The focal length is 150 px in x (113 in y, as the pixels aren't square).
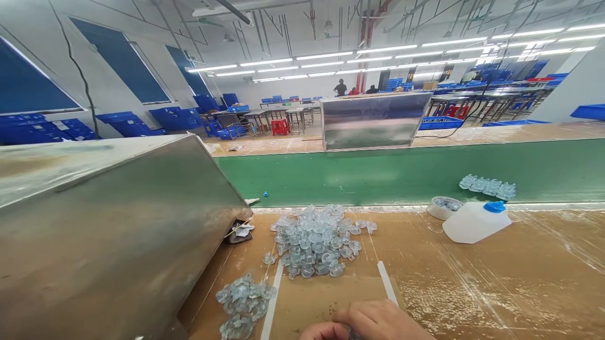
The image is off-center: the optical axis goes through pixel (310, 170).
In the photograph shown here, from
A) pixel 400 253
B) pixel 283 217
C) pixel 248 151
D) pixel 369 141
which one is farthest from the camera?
pixel 248 151

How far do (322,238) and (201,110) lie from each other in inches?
365.73

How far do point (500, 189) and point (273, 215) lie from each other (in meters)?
0.85

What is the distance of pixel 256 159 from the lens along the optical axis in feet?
3.48

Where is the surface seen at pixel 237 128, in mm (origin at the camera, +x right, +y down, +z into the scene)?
(-1993, -1520, 4031)

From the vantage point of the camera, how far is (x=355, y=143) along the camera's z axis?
1001mm

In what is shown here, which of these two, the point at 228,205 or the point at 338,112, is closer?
the point at 228,205

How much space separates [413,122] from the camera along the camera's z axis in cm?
88.9

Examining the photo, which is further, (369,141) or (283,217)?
(369,141)

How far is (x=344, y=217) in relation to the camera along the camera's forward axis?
49.1 cm

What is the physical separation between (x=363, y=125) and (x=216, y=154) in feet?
3.85

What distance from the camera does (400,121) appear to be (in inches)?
34.84

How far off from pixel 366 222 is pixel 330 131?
74.1cm

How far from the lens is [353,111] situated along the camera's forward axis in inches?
32.80

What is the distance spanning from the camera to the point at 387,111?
32.98 inches

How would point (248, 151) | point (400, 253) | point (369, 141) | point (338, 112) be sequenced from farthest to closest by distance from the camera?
point (248, 151) > point (369, 141) > point (338, 112) > point (400, 253)

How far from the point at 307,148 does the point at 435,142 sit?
95.3 cm

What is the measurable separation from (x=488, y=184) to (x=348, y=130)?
71.1 centimetres

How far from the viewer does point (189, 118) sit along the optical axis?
6.37 meters

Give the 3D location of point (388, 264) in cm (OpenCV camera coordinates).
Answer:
(19.2, 30.7, 36.5)

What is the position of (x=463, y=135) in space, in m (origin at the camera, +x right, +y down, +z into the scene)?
(1.089, -0.341, 1.057)

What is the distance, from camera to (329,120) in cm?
88.1
